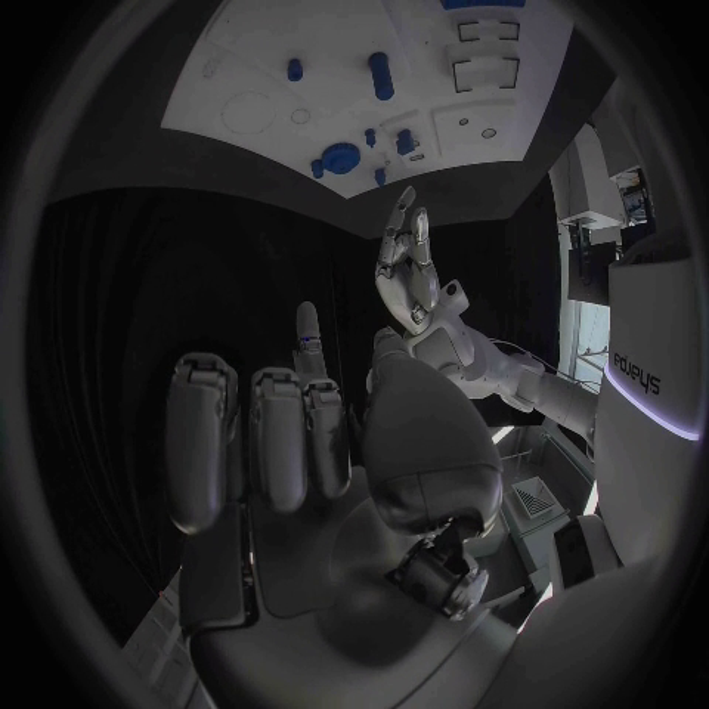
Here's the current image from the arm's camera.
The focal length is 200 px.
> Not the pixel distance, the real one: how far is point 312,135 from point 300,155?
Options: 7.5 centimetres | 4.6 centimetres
4.6 centimetres
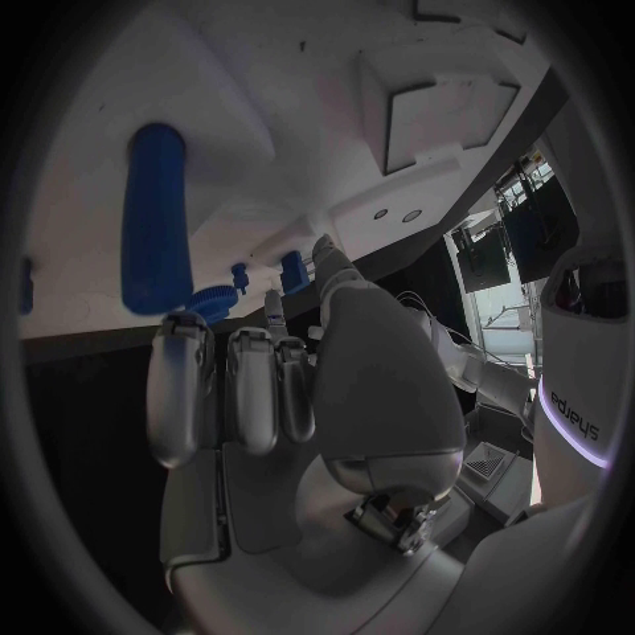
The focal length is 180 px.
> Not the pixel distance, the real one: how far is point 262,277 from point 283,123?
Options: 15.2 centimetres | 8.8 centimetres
15.2 centimetres
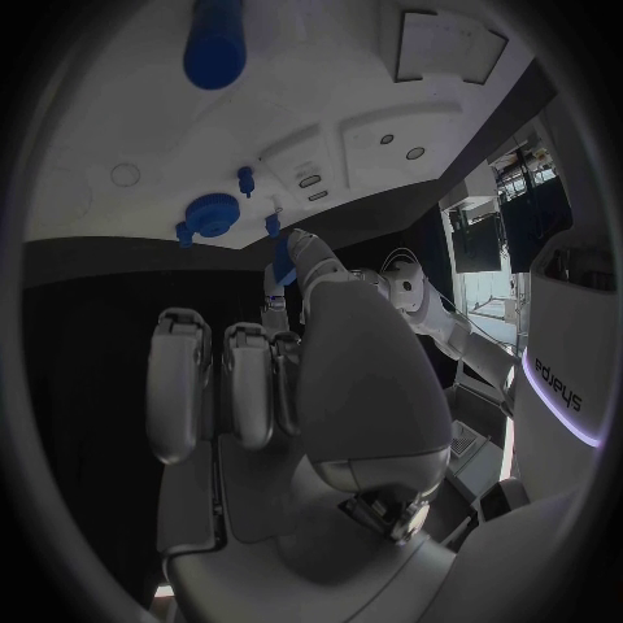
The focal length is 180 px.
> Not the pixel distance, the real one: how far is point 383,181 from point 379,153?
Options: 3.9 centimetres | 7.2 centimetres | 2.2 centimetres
7.2 centimetres
